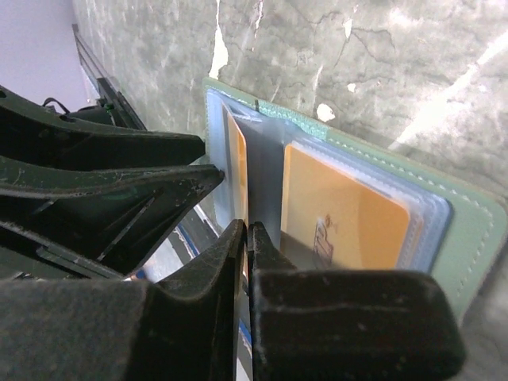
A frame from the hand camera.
(1) What's the sideways direction that gets the gripper clear of the card holder located at 471,217?
Solution: Left
(2) Toward which side of the frame must the orange credit card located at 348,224 be moved to get to the card holder located at 471,217? Say left or right.
Solution: Right
